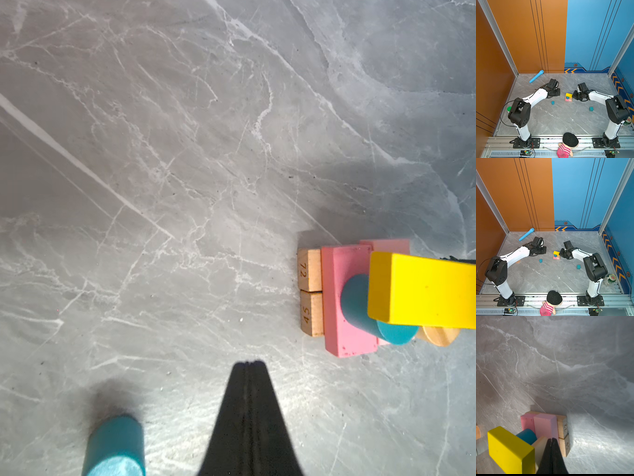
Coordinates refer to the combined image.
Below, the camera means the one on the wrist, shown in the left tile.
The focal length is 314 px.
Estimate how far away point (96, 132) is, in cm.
17.7
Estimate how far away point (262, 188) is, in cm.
20.8
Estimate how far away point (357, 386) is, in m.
0.220
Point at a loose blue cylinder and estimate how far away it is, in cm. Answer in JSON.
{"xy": [113, 450], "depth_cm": 14.6}
